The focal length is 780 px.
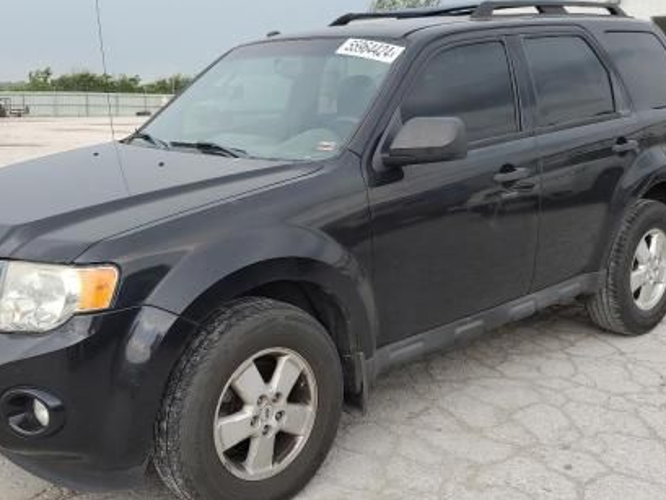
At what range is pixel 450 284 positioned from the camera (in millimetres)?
3416

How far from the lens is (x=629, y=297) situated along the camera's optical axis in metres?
4.45

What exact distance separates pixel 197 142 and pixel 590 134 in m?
2.00

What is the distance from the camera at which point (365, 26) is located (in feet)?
12.5

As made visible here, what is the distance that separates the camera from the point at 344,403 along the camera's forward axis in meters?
3.19

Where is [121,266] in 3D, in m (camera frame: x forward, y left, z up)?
(2.38, 0.65, -0.05)

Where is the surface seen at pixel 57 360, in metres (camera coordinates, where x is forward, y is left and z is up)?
(2.30, 0.83, -0.33)

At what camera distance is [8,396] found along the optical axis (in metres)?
2.34

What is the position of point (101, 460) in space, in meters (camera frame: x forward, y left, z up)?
(2.42, 0.73, -0.66)

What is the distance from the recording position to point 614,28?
14.9ft

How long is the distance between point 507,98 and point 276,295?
1572 millimetres

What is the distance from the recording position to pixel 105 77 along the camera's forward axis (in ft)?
13.7

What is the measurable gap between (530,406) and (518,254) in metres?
0.71

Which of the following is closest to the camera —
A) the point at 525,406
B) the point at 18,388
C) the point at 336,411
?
the point at 18,388

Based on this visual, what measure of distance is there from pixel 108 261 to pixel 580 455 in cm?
208

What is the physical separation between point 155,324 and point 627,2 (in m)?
23.6

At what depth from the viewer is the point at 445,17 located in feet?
12.9

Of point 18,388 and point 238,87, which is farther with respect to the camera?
point 238,87

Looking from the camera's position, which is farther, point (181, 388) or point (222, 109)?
point (222, 109)

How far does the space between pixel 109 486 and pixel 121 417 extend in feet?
0.85

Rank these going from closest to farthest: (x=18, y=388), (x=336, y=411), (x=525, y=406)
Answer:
(x=18, y=388), (x=336, y=411), (x=525, y=406)

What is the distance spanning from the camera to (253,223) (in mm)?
2680

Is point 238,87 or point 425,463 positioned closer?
point 425,463
